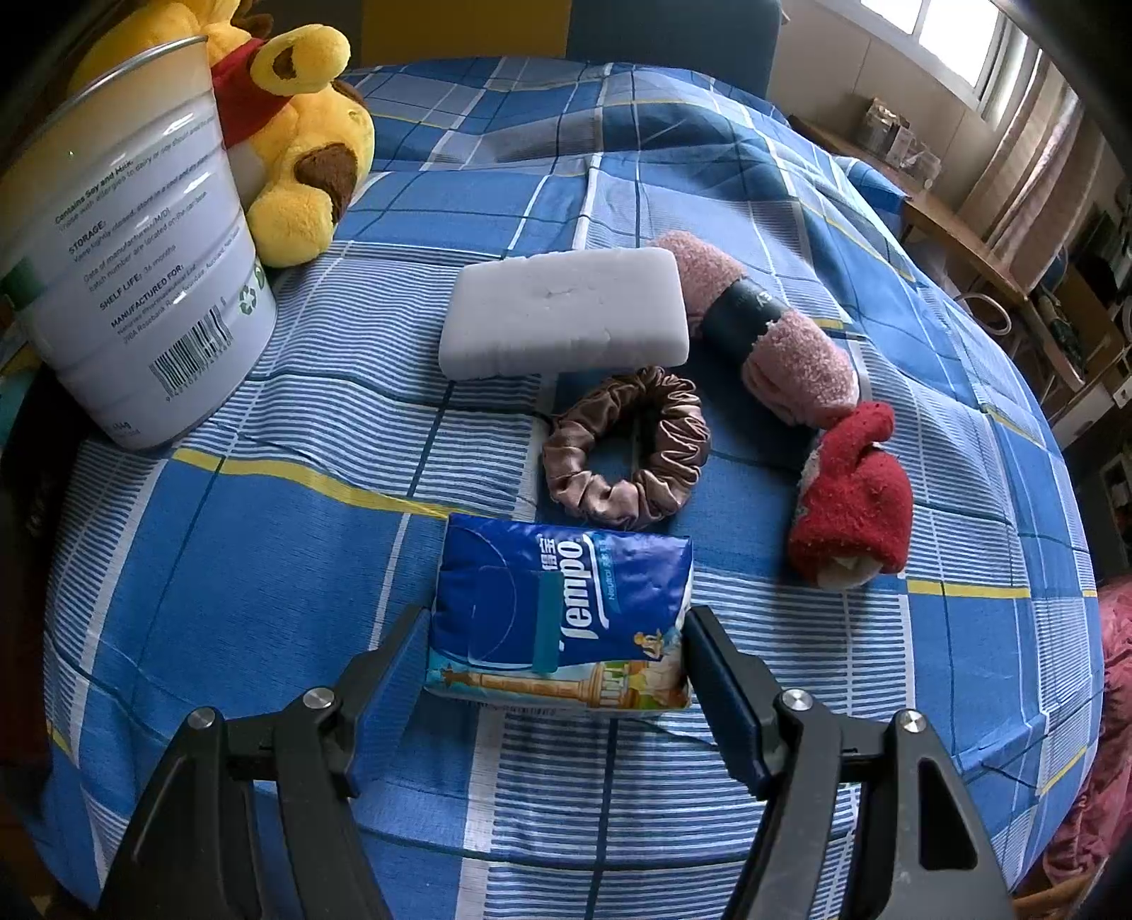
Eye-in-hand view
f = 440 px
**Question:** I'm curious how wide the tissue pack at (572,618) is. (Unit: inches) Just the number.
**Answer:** 2.5

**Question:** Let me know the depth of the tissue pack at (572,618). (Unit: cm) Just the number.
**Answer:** 10.7

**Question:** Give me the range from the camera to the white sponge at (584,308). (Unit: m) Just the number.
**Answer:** 0.157

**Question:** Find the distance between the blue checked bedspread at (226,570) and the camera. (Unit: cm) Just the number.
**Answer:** 12.4

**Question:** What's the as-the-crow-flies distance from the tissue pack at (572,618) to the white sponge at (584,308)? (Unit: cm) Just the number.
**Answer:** 11.5

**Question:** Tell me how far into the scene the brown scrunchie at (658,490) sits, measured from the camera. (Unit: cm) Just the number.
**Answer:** 14.3

